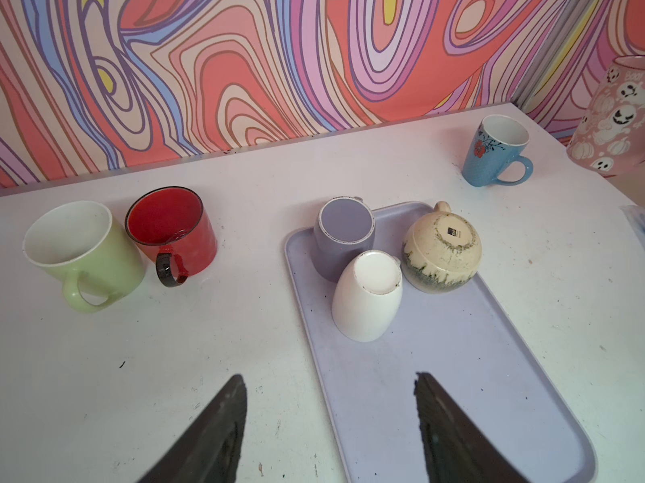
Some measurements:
Operator: Does the end effector need a leftward or rightward shift to align with the lilac mug at x=344, y=234? Use a full sentence.
Robot: The side of the gripper that the lilac mug at x=344, y=234 is on is the right.
Operator: would 0.2 metres of forward travel leave the gripper short of the white mug at x=367, y=301
Robot: No
Operator: In the photo, does the speckled cream mug at x=442, y=250 appear to the left of the hand?
Robot: No
